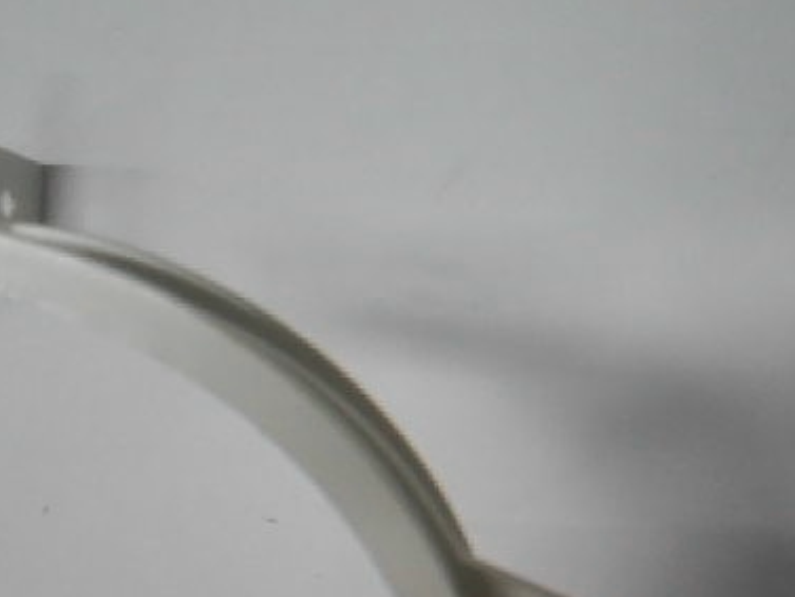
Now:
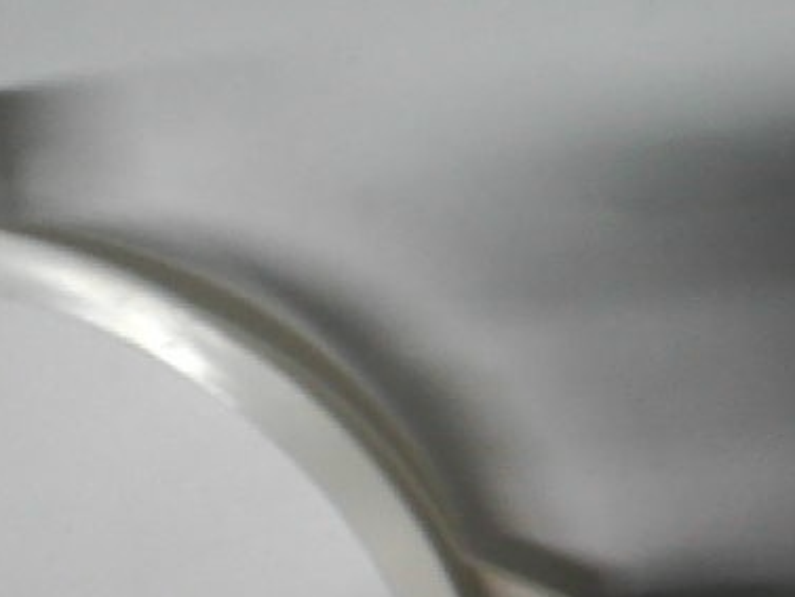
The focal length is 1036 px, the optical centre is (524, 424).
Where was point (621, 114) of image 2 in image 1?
[408, 251]
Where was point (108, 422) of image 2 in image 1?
[93, 368]
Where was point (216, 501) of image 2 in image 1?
[144, 425]
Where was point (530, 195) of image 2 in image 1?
[353, 285]
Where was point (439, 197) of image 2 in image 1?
[304, 276]
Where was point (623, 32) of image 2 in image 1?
[417, 208]
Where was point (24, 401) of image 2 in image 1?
[48, 347]
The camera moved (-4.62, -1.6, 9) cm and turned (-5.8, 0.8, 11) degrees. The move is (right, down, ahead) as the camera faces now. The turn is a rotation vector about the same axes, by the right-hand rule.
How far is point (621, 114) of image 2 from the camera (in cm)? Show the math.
Match in image 1: (408, 251)
Lens distortion: small
Without the rotation = (408, 251) rotated by (5.8, -0.8, -11) degrees = (349, 169)
Shift in x = 349 − 621 = -272 px
Pixels from centre = 349 − 524 = -175 px
Depth = (focal length × move right − pixels from centre × move ahead) ÷ shift = (1036 × (-4.62) − (-175) × 9) ÷ (-272) = (-4786.32 − (-1575)) ÷ (-272) = -3211.32 ÷ (-272) = 11.8 cm
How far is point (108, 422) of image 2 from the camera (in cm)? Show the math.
Match in image 1: (93, 368)
Lens distortion: small
Without the rotation = (93, 368) rotated by (5.8, -0.8, -11) degrees = (60, 348)
Shift in y = 348 − 422 = -74 px
Pixels from centre = 348 − 424 = -76 px
Depth = (focal length × move down − pixels from centre × move ahead) ÷ shift = (1036 × (-1.6) − (-76) × 9) ÷ (-74) = (-1657.6 − (-684)) ÷ (-74) = -973.6 ÷ (-74) = 13.2 cm
